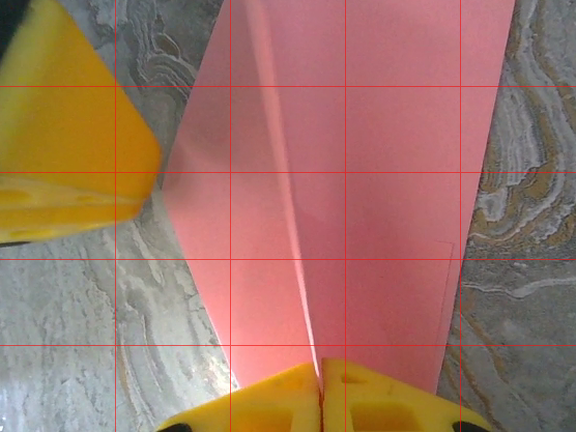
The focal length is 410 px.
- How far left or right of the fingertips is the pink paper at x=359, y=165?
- Right 0.011 m.
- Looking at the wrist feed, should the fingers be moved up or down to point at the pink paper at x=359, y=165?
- Up.
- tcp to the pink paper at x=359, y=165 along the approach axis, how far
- 0.040 m.
